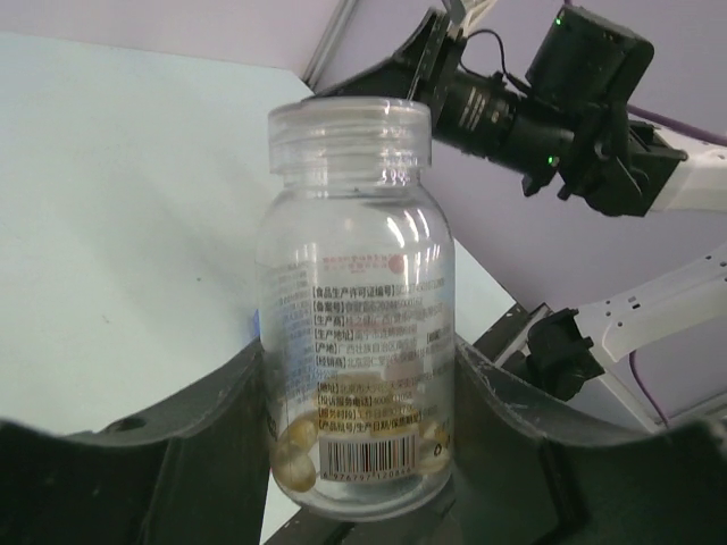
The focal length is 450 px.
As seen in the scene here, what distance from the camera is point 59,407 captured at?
33.6 cm

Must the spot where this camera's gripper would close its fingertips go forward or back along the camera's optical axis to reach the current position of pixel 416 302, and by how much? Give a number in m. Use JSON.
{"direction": "back", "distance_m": 0.048}

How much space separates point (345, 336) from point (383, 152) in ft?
0.136

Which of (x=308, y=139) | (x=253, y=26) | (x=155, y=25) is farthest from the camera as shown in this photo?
(x=253, y=26)

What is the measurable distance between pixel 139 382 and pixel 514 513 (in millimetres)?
378

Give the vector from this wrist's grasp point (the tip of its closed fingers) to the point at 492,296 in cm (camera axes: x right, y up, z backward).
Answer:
(22.5, -1.9, -64.4)

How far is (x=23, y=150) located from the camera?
47.2cm

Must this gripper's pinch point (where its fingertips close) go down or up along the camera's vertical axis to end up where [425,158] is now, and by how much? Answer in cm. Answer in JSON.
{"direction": "up", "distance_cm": 4.6}

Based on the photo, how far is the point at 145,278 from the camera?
1.468 feet

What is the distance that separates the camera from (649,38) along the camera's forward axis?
662 mm

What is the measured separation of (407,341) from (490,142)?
28.2 centimetres

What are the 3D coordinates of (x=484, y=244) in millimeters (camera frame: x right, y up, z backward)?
(236, 64, -894)

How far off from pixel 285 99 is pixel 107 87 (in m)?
0.340

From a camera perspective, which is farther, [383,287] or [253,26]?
[253,26]

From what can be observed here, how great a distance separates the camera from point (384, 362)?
9.9 centimetres

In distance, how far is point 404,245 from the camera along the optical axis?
10.0 cm

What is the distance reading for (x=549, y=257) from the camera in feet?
2.727

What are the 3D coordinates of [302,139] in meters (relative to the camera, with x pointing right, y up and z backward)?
(-0.014, 0.030, -0.096)

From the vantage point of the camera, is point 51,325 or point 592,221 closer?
point 51,325

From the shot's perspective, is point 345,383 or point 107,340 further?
point 107,340

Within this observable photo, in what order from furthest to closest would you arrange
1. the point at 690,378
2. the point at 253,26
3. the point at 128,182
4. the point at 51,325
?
the point at 253,26 → the point at 690,378 → the point at 128,182 → the point at 51,325

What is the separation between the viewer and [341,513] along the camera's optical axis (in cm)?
10.0

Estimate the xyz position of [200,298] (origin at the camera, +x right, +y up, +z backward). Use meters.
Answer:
(-0.176, -0.023, -0.466)

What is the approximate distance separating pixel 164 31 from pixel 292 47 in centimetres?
28.2

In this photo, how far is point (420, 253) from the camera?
4.01 inches

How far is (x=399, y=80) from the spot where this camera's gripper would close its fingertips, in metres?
0.243

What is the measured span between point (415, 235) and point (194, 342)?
381 mm
